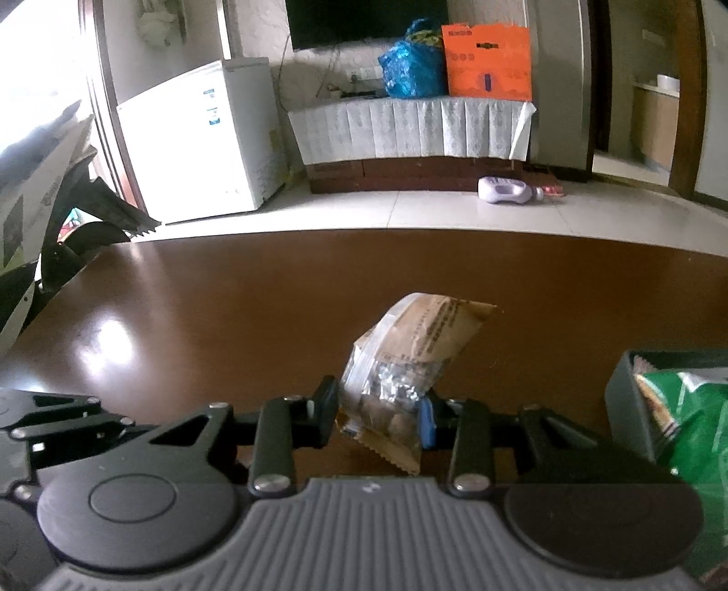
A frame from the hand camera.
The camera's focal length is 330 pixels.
From this vantage point, how far off is the point at 135,116?
=> ~137.9 centimeters
How much distance separates the camera from the point at 288,53?
=> ~164.7 centimeters
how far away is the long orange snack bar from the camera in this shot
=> Not in view
Where in the image can you see a grey box?
=> 630,404
